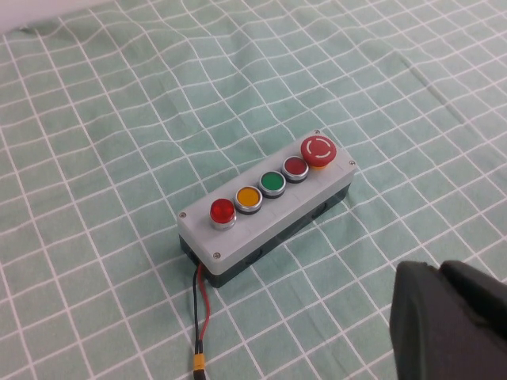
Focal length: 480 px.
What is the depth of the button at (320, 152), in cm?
53.6
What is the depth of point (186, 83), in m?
0.675
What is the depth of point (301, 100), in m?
0.671
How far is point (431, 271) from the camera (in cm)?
10.8
